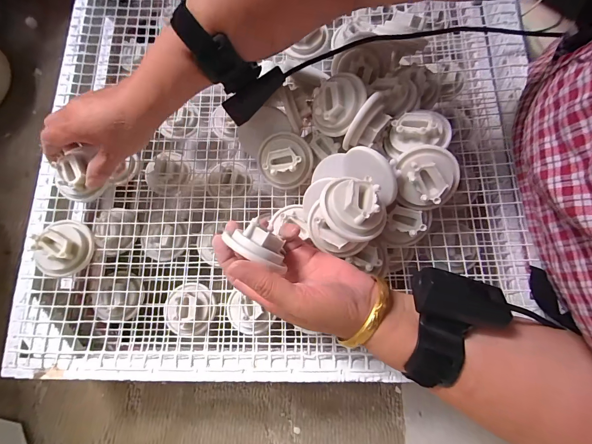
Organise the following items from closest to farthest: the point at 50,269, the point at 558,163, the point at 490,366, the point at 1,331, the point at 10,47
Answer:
the point at 558,163
the point at 490,366
the point at 50,269
the point at 1,331
the point at 10,47

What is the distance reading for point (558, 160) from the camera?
0.647 feet

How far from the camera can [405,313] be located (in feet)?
0.844

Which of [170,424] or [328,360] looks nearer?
[328,360]

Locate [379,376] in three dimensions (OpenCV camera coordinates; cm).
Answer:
(8.2, 15.1, 30.0)

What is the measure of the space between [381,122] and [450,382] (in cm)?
24.0

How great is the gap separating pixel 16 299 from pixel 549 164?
0.517 metres

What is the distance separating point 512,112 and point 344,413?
17.21 inches

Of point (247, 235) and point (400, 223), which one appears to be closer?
point (247, 235)

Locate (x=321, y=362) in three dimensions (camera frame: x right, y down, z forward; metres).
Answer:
(0.025, 0.141, 0.306)

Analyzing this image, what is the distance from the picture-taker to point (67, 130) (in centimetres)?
29.8

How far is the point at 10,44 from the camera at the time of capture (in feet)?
1.892

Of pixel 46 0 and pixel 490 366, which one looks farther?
pixel 46 0

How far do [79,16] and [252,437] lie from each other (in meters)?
0.634

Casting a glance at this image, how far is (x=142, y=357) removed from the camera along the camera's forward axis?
32.2 cm

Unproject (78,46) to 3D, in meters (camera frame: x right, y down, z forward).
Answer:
(-0.303, -0.244, 0.425)

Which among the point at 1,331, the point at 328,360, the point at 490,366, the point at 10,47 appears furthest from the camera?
the point at 10,47

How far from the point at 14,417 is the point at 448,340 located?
0.585m

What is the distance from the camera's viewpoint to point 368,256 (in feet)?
1.053

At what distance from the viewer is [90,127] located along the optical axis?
291 mm

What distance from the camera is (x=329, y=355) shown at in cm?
30.8

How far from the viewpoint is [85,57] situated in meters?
0.418

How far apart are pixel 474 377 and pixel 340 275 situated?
0.126m
